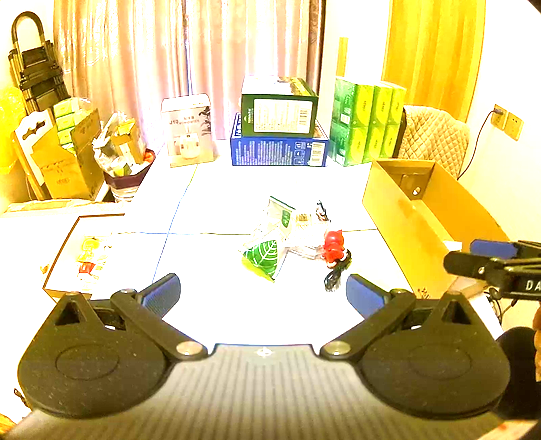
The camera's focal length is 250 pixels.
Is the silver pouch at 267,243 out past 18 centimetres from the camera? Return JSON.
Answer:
{"estimate": true}
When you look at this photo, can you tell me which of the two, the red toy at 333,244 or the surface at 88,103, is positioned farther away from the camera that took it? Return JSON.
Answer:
{"estimate": "surface at 88,103"}
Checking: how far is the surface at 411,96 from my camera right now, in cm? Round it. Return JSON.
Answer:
{"estimate_cm": 77}
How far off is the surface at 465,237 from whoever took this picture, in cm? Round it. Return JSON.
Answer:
{"estimate_cm": 46}
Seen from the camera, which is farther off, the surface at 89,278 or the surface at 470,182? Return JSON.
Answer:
{"estimate": "surface at 470,182"}
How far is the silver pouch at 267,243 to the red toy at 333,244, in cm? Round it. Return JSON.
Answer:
{"estimate_cm": 12}
